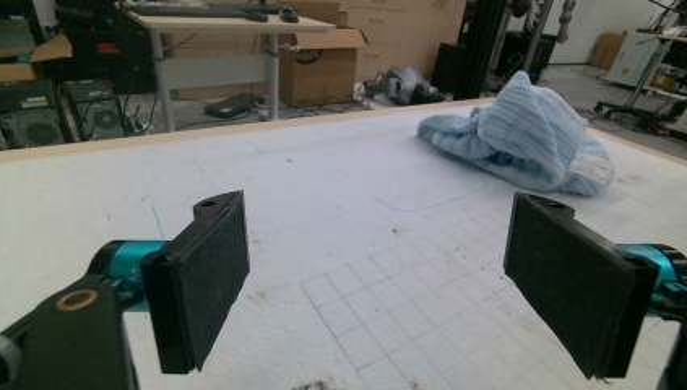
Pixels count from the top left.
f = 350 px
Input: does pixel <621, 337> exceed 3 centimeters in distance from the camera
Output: yes
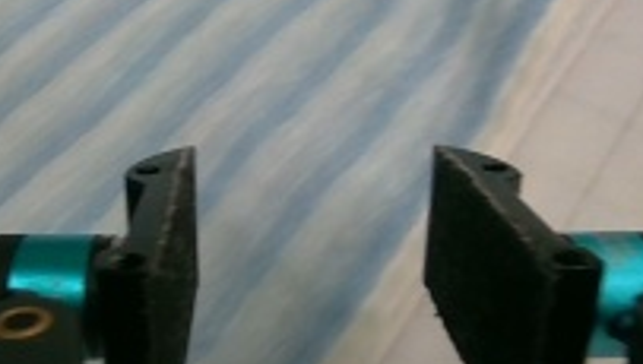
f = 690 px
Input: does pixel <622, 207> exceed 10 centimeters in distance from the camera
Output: yes
